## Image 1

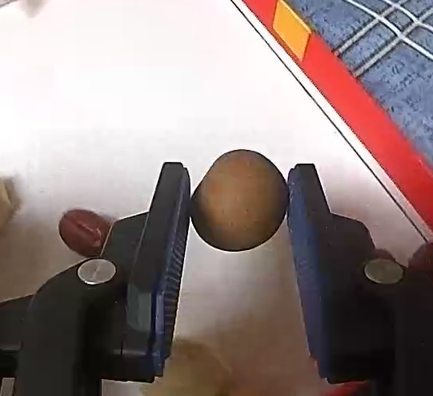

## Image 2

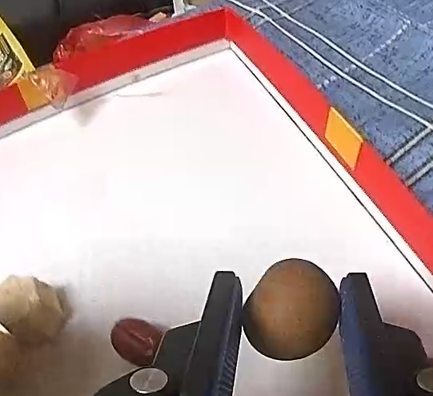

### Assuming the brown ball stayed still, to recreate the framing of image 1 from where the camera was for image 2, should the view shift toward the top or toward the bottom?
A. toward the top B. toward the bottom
B. toward the bottom

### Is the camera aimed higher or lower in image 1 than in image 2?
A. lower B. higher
A. lower

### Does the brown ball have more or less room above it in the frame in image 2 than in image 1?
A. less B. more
B. more

